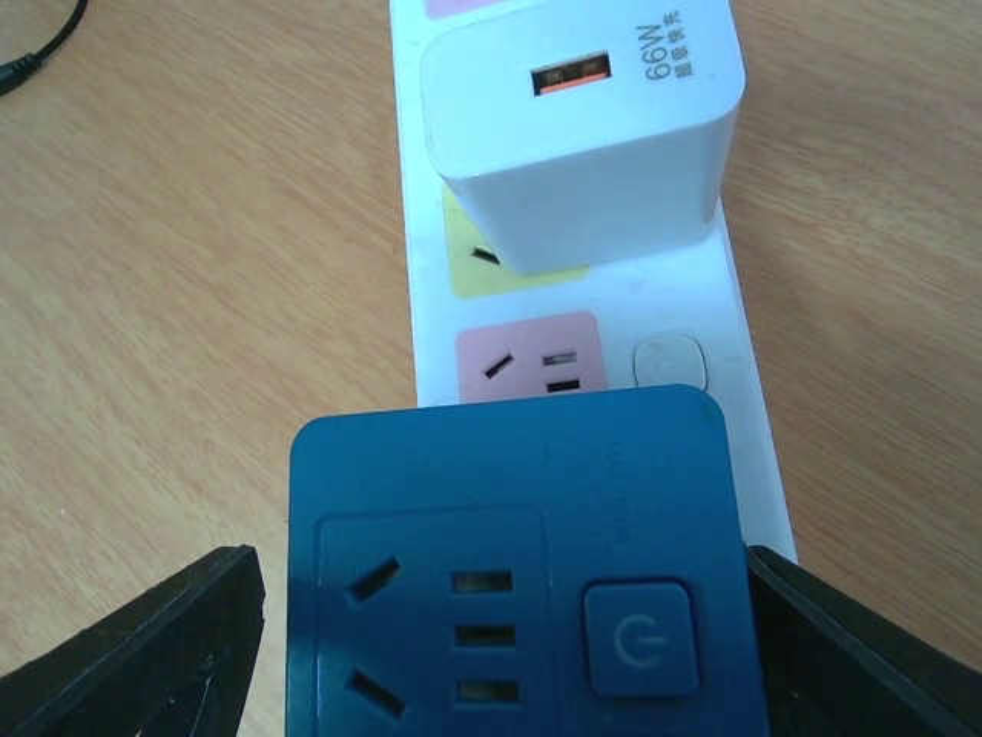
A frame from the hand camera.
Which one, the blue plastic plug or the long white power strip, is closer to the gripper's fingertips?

The blue plastic plug

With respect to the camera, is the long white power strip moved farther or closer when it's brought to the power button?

Closer

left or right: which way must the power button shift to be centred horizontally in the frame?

Left

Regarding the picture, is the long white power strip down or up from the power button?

Up

